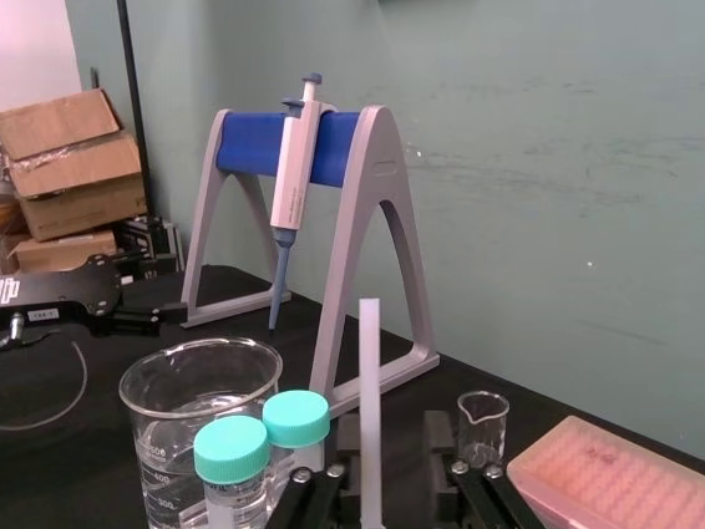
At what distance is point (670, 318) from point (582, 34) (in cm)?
38.0

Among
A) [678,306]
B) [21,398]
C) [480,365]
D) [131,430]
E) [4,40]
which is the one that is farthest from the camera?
[4,40]

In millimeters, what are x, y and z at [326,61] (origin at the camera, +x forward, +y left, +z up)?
(981, 51, 408)

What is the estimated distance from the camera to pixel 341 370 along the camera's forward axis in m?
0.538

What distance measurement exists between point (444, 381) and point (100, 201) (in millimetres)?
1613

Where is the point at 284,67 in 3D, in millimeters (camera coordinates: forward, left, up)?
(1087, 151, 438)

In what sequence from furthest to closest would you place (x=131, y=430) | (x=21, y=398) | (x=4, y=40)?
(x=4, y=40), (x=21, y=398), (x=131, y=430)

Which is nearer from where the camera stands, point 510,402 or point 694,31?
point 510,402

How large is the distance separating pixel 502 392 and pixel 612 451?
166 millimetres

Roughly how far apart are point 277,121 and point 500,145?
1.214 feet

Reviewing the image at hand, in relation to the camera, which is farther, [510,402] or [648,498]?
[510,402]

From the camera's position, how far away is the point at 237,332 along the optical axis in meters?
0.630

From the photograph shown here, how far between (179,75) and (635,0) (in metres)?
1.281

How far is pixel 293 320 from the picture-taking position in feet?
2.158

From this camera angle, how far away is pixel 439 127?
0.814m

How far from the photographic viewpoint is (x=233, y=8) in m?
1.188

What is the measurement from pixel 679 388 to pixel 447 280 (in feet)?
1.249

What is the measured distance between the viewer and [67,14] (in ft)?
7.328

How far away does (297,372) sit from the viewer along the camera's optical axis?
0.527m

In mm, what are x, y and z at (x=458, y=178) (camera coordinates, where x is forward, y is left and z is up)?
(806, -176, 142)

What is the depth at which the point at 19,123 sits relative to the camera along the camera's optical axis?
1581mm

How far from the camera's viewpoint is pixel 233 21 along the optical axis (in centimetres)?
120.2

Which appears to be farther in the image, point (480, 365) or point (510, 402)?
point (480, 365)
